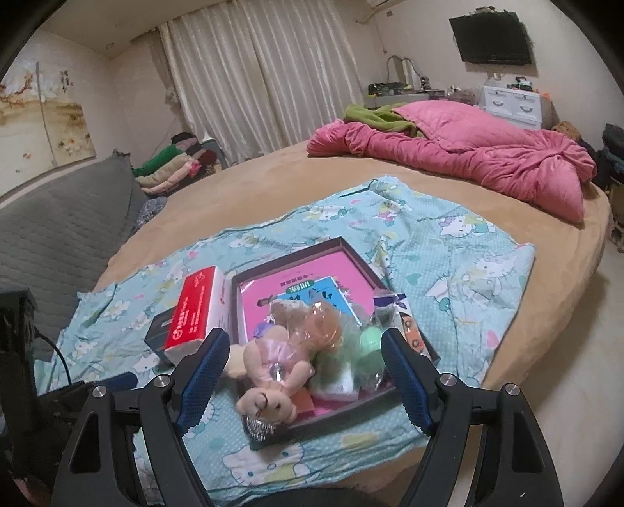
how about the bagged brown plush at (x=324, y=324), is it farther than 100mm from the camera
yep
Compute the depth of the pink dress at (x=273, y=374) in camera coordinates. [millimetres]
213
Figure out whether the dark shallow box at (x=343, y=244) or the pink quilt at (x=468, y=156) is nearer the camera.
dark shallow box
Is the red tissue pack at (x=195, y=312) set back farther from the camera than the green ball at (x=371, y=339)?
yep
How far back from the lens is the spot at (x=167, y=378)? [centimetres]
7.6
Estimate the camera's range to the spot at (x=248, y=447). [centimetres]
21.4
